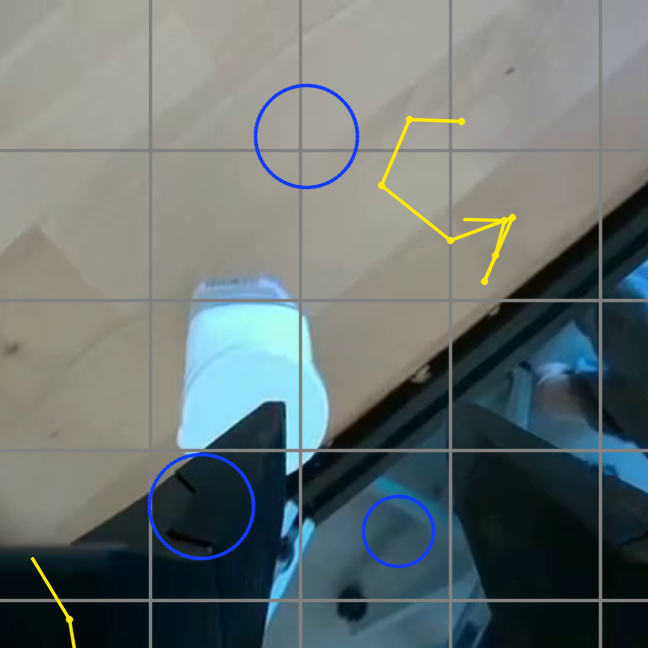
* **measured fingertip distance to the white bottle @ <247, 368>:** 50 millimeters
